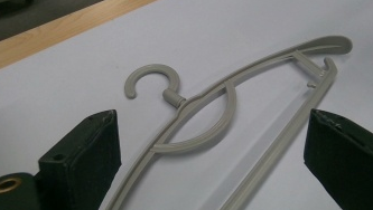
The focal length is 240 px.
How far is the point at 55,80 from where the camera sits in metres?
0.292

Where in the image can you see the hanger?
(225, 122)

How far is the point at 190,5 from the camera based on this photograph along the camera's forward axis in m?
0.393

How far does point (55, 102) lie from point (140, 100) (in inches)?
3.77

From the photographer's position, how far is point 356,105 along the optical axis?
267 mm

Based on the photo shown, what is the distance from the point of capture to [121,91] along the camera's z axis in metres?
0.281

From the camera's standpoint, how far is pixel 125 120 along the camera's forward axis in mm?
257

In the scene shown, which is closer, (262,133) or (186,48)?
(262,133)

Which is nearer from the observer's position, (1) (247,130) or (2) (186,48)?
(1) (247,130)

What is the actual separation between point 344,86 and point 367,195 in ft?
0.862

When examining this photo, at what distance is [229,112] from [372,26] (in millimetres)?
281

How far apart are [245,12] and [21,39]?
0.345 meters

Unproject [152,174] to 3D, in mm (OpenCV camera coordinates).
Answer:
(-31, 64, 220)

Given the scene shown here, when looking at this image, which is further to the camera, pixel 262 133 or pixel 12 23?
pixel 12 23

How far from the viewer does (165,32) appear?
13.80 inches

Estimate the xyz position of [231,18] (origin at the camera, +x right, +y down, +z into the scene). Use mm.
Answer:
(68, -132, 373)

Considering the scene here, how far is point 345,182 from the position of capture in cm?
7.3

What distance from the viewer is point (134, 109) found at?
0.872 ft
